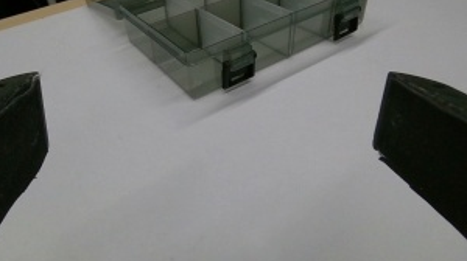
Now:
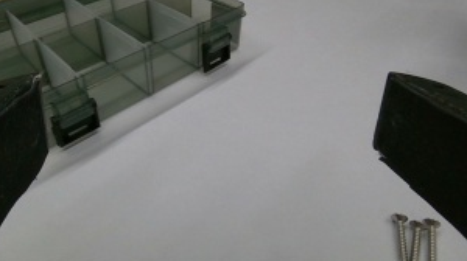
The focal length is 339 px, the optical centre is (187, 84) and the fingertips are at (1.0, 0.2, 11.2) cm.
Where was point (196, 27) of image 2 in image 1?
out of view
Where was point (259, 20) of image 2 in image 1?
[379, 0]
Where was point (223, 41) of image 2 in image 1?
[353, 13]
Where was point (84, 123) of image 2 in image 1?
[243, 71]
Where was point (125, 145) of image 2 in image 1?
[275, 91]
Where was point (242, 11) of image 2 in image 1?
out of view
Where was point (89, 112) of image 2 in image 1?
[250, 61]
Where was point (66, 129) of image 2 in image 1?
[233, 73]
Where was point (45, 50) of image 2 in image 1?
[206, 15]
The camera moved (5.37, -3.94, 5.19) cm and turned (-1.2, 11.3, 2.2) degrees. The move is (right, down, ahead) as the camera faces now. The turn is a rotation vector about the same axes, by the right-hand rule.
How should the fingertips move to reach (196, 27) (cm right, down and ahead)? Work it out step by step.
Match in image 1: out of view, so can't triangulate
Depth: about 24.3 cm
Right of the camera = (x - centre x) * depth / focal length = (196 - 187) * 24.3 / 339 = 0.6 cm
Down from the camera = (y - centre y) * depth / focal length = (27 - 84) * 24.3 / 339 = -4.1 cm
From the fingertips = (right, down, depth) - fingertips = (0.6, -4.1, 24.3) - (1.0, 0.2, 11.2) = (-0.4, -4.3, 13.1) cm
Between the fingers? no
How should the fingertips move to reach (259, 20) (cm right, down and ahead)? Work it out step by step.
Match in image 1: (379, 0)
Lens distortion: small
Corrected for the turn = (379, 0) rotated by (1.2, -11.3, -2.2) degrees = (296, -6)
Parallax in x = 296 - 259 = 37 px
Pixels from centre = 296 - 187 = 109 px
Depth = (focal length * move right - pixels from centre * move ahead) / parallax = (339 * 5.37 - 109 * 5.19) / 37 = (1820.43 - 565.71) / 37 = 1254.72 / 37 = 33.9 cm
Right of the camera = (x - centre x) * depth / focal length = (259 - 187) * 33.9 / 339 = 7.2 cm
Down from the camera = (y - centre y) * depth / focal length = (20 - 84) * 33.9 / 339 = -6.4 cm
From the fingertips = (right, down, depth) - fingertips = (7.2, -6.4, 33.9) - (1.0, 0.2, 11.2) = (6.2, -6.6, 22.7) cm
Between the fingers? no
